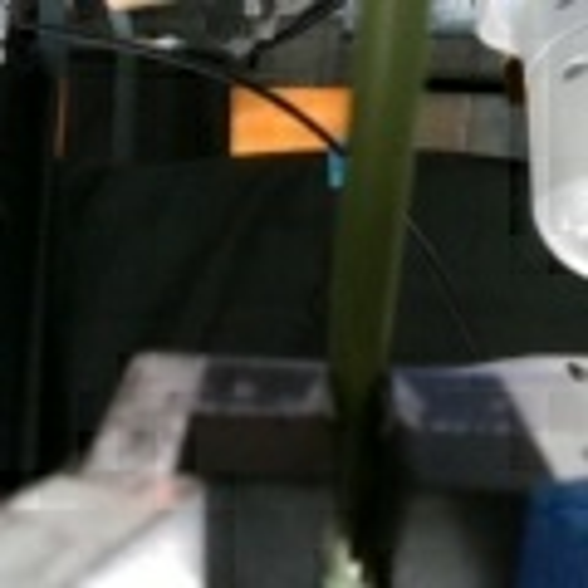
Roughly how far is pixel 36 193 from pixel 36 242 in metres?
0.069

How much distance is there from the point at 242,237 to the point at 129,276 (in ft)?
0.567

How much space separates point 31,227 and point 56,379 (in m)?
0.214

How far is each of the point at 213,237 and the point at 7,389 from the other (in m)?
0.349

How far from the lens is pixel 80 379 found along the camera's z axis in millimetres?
1056

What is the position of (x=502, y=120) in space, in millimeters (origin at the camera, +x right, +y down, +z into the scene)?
(551, -590, 2234)

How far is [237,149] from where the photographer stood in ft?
7.513

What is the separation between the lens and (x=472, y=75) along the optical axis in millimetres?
2164

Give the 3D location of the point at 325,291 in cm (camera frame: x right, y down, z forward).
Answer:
(1.2, -3.8, 110.3)

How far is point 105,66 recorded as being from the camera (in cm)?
197.5

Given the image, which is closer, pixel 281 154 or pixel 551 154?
pixel 551 154

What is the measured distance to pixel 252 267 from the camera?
3.593ft

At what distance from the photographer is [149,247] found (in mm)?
1085

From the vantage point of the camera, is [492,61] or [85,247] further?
[492,61]

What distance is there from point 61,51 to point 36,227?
0.265 metres

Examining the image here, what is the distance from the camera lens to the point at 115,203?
3.568 feet

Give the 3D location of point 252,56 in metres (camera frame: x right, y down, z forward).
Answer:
(-0.161, -0.644, 1.841)

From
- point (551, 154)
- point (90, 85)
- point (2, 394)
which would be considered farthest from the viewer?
point (90, 85)

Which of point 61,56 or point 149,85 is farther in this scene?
point 149,85

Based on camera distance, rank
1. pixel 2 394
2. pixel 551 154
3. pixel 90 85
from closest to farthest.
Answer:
pixel 551 154
pixel 2 394
pixel 90 85

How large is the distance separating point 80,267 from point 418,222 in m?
0.495

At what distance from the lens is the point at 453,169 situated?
3.644ft

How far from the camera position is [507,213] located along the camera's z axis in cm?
111.1
